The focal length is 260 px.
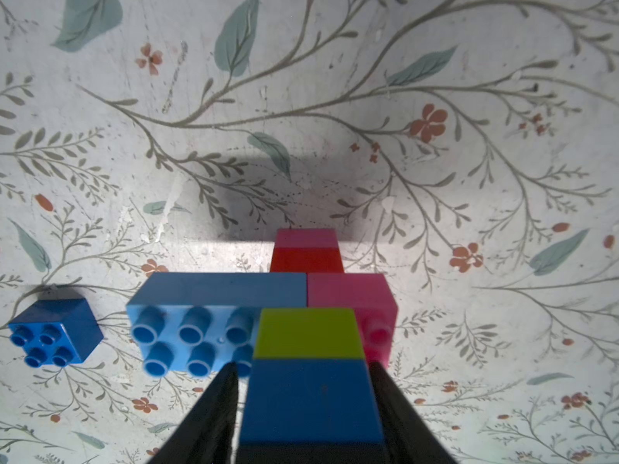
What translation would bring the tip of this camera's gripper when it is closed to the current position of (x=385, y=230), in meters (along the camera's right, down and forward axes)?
(0.042, -0.050, 0.046)

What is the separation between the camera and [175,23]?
0.10 meters

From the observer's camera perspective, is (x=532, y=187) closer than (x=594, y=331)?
Yes

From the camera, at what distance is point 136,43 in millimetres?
105

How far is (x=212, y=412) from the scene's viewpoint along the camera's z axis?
71 millimetres

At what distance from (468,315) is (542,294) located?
44mm

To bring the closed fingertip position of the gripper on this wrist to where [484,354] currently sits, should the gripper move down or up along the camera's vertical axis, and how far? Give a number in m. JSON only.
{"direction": "down", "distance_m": 0.030}

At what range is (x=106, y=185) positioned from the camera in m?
0.13

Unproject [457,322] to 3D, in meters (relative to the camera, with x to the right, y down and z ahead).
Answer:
(0.096, 0.054, 0.170)

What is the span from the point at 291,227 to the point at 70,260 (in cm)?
13.0

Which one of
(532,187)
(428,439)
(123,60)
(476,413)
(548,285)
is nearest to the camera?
(428,439)

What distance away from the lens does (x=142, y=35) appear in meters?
0.10

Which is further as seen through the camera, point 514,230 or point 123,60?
point 514,230

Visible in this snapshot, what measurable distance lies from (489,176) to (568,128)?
0.122 ft

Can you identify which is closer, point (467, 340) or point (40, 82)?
point (40, 82)

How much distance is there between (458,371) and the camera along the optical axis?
0.19m

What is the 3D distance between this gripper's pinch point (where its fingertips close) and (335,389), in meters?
0.03

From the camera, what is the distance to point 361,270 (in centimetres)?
15.3

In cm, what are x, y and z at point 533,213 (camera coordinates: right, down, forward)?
(11.9, -0.9, 14.0)

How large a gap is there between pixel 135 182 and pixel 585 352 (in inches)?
11.83

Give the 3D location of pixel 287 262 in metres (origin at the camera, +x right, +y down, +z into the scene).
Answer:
(-0.010, 0.012, 0.114)

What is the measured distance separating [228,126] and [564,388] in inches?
11.26

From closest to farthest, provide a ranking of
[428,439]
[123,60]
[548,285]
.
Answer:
1. [428,439]
2. [123,60]
3. [548,285]

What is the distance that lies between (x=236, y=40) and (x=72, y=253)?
0.464ft

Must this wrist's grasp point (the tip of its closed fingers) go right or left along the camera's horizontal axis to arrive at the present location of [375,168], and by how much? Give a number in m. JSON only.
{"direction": "right", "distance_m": 0.034}

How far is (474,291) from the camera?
0.527ft

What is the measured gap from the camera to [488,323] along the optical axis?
171 mm
